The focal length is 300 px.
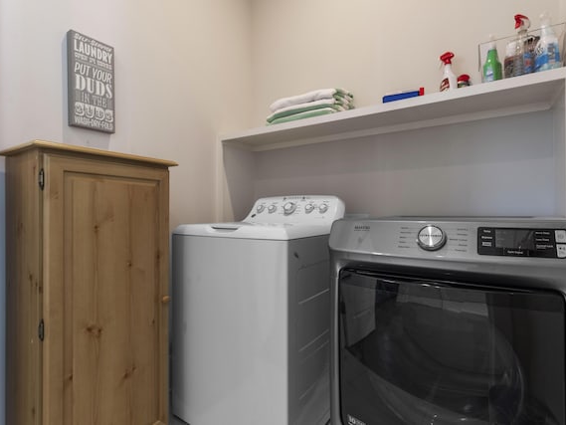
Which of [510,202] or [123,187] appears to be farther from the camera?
[510,202]

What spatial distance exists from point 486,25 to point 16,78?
1.90 meters

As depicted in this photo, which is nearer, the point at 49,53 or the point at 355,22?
the point at 49,53

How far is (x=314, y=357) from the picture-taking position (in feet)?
3.88

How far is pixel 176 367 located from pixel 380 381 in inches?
37.7

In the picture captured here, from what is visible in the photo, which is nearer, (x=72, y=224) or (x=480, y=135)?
(x=72, y=224)

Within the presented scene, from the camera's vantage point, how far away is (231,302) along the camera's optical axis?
3.91ft

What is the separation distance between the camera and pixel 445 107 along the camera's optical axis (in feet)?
4.24

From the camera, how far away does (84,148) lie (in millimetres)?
936

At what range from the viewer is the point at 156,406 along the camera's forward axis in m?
1.18

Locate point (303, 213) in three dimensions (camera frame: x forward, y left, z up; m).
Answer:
(1.53, -0.11, 0.00)

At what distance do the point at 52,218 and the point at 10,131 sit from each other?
43cm

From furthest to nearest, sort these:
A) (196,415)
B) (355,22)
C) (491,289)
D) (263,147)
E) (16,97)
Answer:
(263,147) → (355,22) → (196,415) → (16,97) → (491,289)

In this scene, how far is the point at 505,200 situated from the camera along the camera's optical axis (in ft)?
4.33

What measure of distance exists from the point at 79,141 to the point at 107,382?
89 centimetres

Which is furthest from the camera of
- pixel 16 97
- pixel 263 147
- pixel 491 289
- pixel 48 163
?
pixel 263 147

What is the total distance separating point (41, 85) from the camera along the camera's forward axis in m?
1.12

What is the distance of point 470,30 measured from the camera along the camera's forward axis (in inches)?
54.7

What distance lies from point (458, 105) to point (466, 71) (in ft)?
0.91

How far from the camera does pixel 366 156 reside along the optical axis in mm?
1690

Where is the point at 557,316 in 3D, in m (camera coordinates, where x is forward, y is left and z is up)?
(0.62, -0.57, -0.22)

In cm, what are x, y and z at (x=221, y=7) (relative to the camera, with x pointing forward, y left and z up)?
(189, 38, 126)

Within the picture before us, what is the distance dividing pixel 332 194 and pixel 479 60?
93 cm
